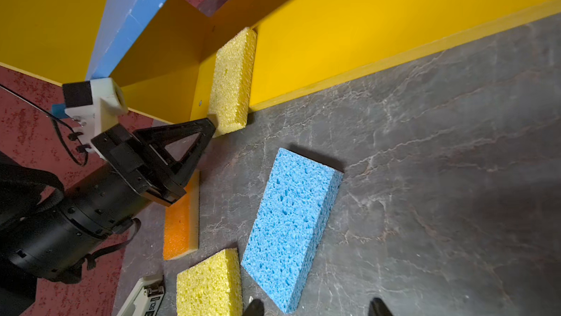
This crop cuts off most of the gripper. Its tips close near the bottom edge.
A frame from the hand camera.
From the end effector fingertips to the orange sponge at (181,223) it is 30.2 centimetres.
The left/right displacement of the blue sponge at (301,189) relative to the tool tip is 1.1 centimetres to the left.
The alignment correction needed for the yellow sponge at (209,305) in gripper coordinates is 11.4 centimetres to the left and 14.7 centimetres down.
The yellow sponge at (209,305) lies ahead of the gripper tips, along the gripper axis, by 11.3 centimetres.
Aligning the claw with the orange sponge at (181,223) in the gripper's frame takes 18.5 centimetres to the left and 11.4 centimetres down.
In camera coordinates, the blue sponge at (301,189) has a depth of 21.0 centimetres.
